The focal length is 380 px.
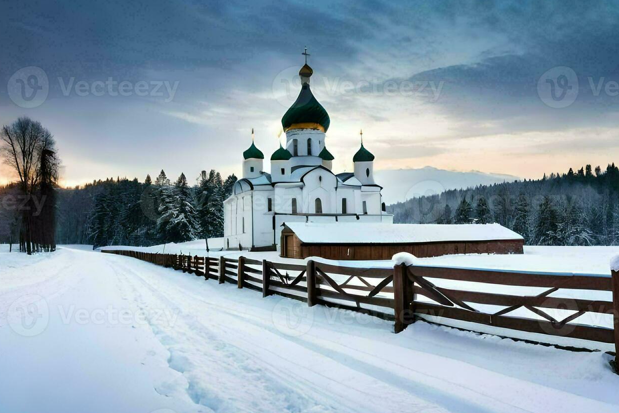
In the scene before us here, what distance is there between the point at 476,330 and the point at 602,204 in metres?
82.3

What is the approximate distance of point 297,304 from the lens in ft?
30.1

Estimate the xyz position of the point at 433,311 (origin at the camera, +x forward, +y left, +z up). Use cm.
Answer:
(584, -198, -168)

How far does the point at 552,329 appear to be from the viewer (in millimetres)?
4435

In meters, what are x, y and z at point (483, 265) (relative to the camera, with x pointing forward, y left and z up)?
(22.99, -10.92, -3.72)

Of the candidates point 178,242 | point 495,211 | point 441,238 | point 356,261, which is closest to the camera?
point 356,261

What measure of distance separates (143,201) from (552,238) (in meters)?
73.1

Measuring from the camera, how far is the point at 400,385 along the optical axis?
4156 mm

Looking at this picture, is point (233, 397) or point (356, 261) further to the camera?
point (356, 261)

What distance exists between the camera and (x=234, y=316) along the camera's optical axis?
322 inches

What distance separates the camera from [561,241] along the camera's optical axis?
54400 mm

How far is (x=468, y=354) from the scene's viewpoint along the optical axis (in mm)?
4817

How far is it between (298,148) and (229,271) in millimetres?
31469

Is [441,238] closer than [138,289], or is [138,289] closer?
[138,289]

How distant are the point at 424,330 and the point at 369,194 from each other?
40.9 metres

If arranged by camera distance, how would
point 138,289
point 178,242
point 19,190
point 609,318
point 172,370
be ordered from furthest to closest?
point 178,242
point 19,190
point 138,289
point 609,318
point 172,370

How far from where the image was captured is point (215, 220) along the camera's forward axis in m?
66.0

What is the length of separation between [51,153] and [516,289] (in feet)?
150

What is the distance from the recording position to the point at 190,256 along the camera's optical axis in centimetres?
2080

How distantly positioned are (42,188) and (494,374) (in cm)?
4777

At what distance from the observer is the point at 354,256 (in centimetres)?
2811

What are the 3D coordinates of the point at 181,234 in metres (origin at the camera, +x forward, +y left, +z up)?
(60.93, 20.40, -4.56)

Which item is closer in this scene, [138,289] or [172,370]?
[172,370]
